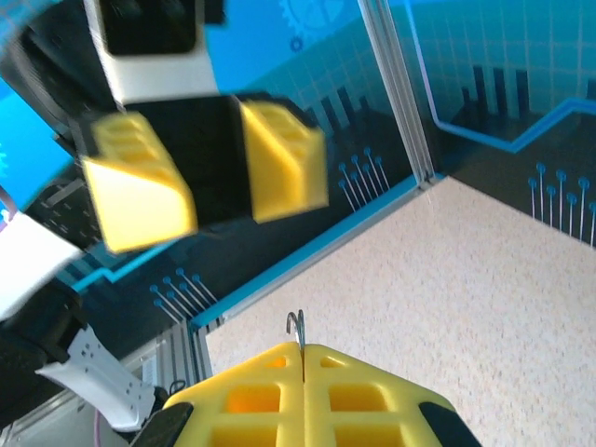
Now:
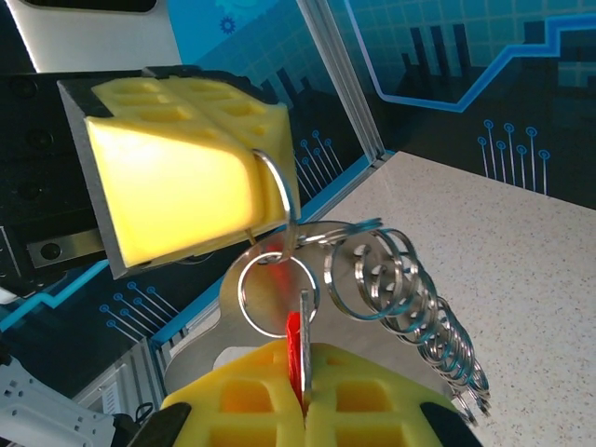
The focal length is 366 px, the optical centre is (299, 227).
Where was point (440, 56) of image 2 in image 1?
[499, 96]
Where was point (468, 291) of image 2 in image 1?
[494, 330]
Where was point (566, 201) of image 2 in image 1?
out of view
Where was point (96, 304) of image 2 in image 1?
[147, 283]
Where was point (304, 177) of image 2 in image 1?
[351, 190]
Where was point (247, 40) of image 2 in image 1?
[313, 59]
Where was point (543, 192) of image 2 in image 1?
[589, 244]
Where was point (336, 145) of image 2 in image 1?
[386, 164]
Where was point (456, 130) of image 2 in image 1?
[507, 168]
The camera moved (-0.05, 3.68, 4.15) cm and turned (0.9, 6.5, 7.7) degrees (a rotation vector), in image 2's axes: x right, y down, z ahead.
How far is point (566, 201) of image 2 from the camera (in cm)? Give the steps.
Same point in image 1: out of view, so can't triangulate
Depth by eye ≈ 58.7 cm
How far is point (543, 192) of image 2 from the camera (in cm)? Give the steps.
Same point in image 1: (589, 244)
Lens distortion: small
Corrected for the turn = (589, 244) rotated by (-0.9, -6.5, -7.7) degrees = (527, 215)
Shift in y = 215 - 192 = 23 px
Pixels from centre = 215 - 227 = -12 px
Depth = (focal length · move down - pixels from centre · move ahead) / shift = (366 · 3.68 - (-12) · 4.15) / 23 = (1346.88 - (-49.8)) / 23 = 1396.68 / 23 = 60.7 cm
